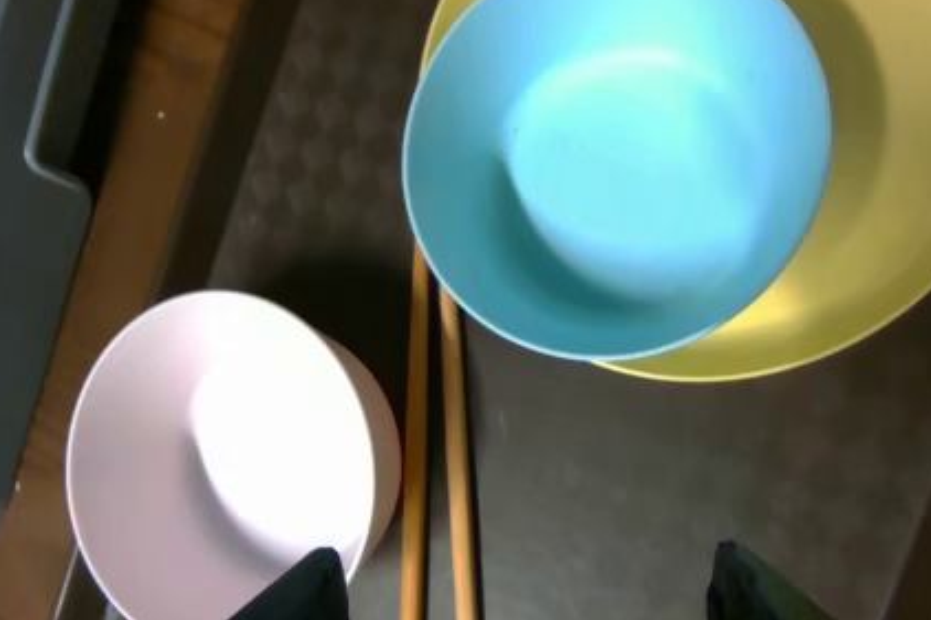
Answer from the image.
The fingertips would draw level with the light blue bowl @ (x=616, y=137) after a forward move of 0.175 meters.
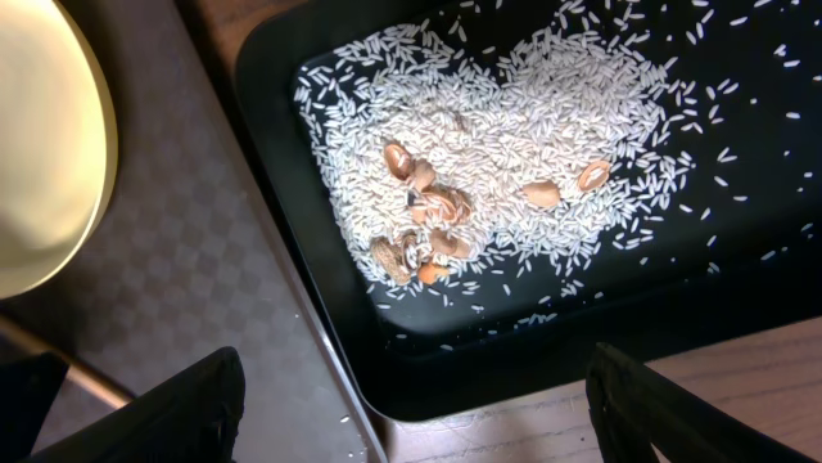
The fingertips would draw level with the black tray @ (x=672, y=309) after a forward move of 0.102 meters.
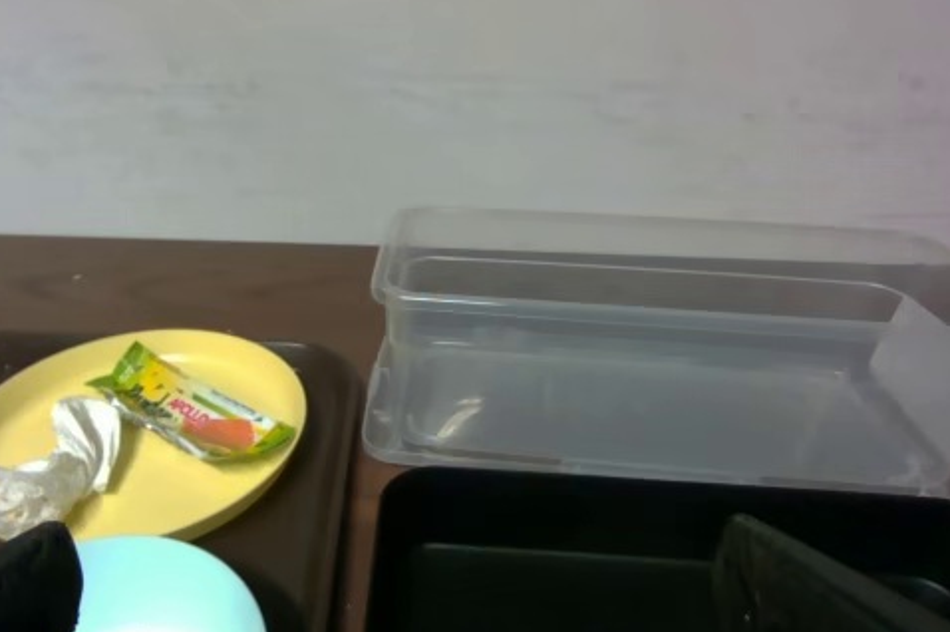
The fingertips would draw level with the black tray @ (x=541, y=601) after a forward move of 0.135 meters.
